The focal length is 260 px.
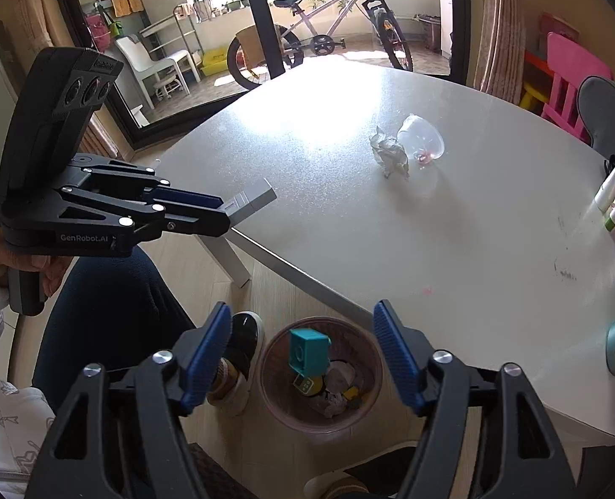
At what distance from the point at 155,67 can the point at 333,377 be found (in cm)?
277.9

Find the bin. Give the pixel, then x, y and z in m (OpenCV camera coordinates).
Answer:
(271, 398), at (-0.062, 0.265, 0.404)

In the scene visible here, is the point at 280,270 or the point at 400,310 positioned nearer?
the point at 400,310

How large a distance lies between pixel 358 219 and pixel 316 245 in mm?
51

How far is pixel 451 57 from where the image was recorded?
1.033m

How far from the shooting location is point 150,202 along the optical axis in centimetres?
15.4

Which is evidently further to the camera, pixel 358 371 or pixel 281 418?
pixel 358 371

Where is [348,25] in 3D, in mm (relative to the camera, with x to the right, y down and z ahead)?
(440, -2266, 1893)

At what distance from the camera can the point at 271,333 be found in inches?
26.28

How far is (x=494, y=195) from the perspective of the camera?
0.797ft

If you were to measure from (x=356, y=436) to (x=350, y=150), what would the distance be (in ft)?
1.941

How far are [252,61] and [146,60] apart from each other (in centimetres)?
158.5

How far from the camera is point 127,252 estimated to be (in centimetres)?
11.0

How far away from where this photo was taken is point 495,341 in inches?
6.47

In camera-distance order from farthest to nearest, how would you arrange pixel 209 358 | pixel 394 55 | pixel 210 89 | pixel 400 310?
pixel 210 89 > pixel 394 55 > pixel 400 310 > pixel 209 358

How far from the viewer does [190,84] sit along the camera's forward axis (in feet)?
7.147

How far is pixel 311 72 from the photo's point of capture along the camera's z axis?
1.748 ft

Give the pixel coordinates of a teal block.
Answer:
(307,351)

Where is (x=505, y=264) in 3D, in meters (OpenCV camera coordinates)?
(0.191, 0.016, 0.197)
